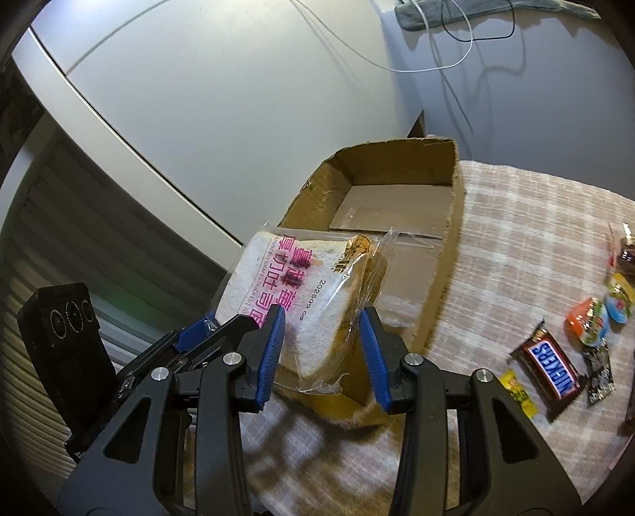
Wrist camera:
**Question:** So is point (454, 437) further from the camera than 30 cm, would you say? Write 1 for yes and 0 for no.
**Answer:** 0

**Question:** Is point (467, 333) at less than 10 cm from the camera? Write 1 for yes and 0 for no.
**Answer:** 0

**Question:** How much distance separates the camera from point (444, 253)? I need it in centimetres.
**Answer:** Point (444, 253) sits about 15.3 cm away.

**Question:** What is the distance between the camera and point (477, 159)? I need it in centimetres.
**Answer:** I'd say 61.7 cm.

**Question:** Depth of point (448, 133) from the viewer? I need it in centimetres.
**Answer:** Roughly 61.3 cm from the viewpoint.

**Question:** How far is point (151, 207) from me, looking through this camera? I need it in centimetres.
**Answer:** Depth: 21.9 cm.

